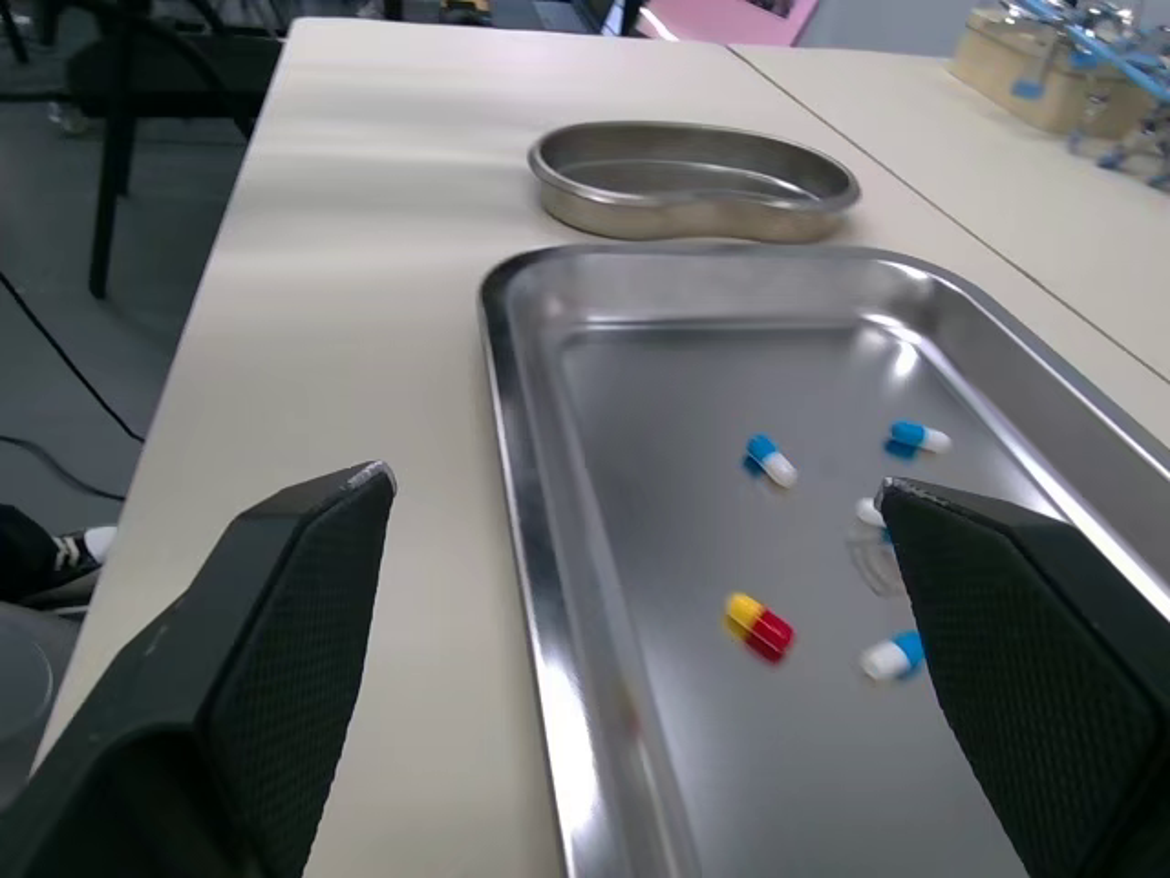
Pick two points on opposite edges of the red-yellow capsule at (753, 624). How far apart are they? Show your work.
Physical size ≈ 1.9 cm
Edges: (727, 603), (787, 650)
Size in pixels = √((787 - 727)² + (650 - 603)²) = 76 px
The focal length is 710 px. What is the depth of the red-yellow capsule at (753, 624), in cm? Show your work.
Depth = focal length × physical size / size in pixels = 710 × 1.9 / 76 = 17.8 cm
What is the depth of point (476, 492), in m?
0.211
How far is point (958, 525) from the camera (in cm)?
8.3
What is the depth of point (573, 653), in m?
0.150
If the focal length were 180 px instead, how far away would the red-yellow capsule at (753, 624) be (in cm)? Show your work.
Depth = focal length × physical size / size in pixels = 180 × 1.9 / 76 = 4.5 cm
